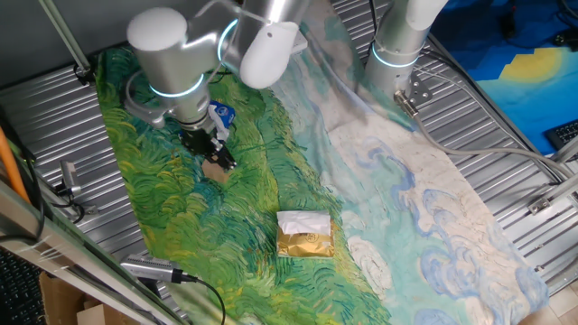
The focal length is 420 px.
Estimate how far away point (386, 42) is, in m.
1.032
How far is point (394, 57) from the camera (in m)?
1.054
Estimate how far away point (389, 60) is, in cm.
107.0
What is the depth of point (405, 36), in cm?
98.8
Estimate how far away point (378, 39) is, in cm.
105.5
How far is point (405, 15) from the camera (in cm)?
93.7
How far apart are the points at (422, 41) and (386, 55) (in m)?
0.090
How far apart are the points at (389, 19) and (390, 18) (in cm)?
0.4
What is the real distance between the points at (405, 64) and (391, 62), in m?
0.038
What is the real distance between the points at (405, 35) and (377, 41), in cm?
9.8
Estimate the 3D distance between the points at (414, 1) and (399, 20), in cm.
8.1
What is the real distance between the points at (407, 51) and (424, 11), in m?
0.135
